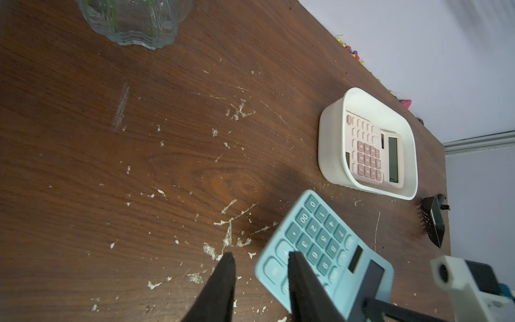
Q: How far apart are the jaw tips and the white storage box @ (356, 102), in cm? Round it.
A: around 34 cm
Q: need to line up on the teal calculator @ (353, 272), how much each way
[cm] Round it.
A: right 11 cm, down 12 cm
Q: please estimate depth for the teal calculator
[cm] Round it.
A: around 21 cm
